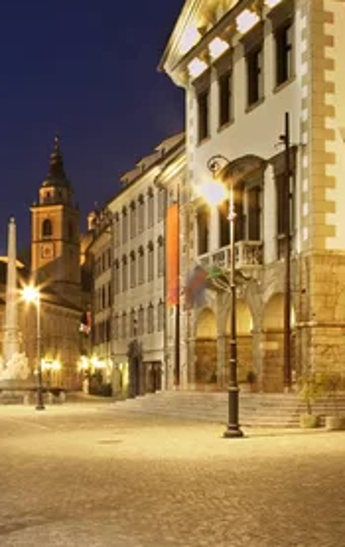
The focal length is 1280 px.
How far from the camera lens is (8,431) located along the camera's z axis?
113 feet

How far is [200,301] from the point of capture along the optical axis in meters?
52.3

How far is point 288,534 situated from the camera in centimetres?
1318

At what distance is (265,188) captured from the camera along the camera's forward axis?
4521cm

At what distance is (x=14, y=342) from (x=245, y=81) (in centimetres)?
2552

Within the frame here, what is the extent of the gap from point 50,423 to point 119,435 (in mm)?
7950

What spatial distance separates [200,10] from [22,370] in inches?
895

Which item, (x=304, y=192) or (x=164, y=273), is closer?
(x=304, y=192)

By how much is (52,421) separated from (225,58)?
17.1 m

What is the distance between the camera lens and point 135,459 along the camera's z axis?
23326 millimetres

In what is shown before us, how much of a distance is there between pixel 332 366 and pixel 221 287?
9503mm

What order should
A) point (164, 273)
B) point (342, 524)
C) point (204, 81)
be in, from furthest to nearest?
1. point (164, 273)
2. point (204, 81)
3. point (342, 524)

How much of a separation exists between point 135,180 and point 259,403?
3988 cm

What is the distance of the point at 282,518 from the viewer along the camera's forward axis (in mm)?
14379

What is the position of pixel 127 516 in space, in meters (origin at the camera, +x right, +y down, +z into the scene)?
(-0.52, 2.72, 14.76)

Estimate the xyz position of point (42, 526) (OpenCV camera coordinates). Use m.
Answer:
(-1.40, 2.70, 14.03)

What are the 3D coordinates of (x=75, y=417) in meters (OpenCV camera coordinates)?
(-3.25, 4.80, 43.43)

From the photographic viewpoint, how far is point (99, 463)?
22.6m

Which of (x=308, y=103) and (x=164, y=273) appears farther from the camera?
(x=164, y=273)

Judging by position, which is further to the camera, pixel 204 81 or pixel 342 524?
pixel 204 81

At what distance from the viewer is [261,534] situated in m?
13.2

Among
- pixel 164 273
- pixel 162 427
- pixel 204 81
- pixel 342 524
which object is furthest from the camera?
pixel 164 273

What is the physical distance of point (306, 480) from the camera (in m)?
18.7
